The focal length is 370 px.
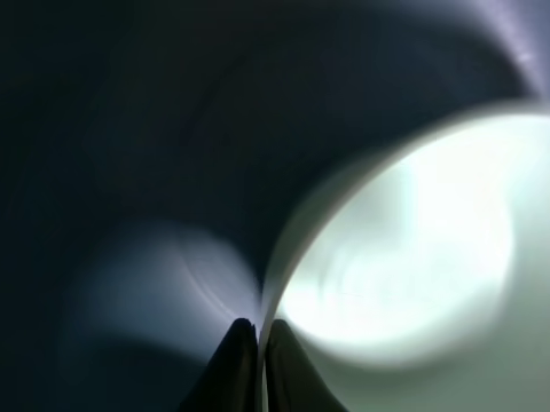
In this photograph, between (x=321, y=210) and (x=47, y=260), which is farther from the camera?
(x=321, y=210)

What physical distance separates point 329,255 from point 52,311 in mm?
88

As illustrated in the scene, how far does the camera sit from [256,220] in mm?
123

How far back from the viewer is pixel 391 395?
5.15 inches

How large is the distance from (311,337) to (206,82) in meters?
0.091

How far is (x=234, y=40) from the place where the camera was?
11.2 centimetres

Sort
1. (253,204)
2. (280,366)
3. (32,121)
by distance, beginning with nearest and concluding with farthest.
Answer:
(280,366), (32,121), (253,204)

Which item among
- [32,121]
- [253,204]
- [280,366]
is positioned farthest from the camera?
[253,204]

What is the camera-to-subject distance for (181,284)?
0.118m

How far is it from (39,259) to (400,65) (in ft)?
0.419

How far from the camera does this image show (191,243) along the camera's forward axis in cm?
11.8

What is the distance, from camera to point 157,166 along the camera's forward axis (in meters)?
0.111

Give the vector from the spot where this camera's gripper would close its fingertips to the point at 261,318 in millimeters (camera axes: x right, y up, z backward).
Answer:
(1, -5, -32)

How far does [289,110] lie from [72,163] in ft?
0.219

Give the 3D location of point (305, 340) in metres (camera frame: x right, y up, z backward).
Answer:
(0.010, -0.047, -0.130)

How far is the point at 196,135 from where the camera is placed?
0.370 feet

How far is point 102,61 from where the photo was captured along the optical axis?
100 millimetres

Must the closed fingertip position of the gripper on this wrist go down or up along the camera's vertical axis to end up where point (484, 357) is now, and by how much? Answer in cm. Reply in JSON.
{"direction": "down", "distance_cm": 1.9}

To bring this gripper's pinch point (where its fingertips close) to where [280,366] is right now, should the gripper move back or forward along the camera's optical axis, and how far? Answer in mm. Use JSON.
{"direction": "back", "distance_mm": 26}

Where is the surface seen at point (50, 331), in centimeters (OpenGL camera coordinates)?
(-6.6, -3.7, -10.6)

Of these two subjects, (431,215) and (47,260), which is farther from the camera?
(431,215)

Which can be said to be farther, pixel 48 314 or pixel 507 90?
pixel 507 90

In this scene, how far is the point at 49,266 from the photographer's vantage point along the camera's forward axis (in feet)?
0.339

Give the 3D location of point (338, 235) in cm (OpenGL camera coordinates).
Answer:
(2.1, -1.0, -12.7)

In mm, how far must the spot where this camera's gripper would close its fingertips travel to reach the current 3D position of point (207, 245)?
36

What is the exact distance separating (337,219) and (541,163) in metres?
0.064
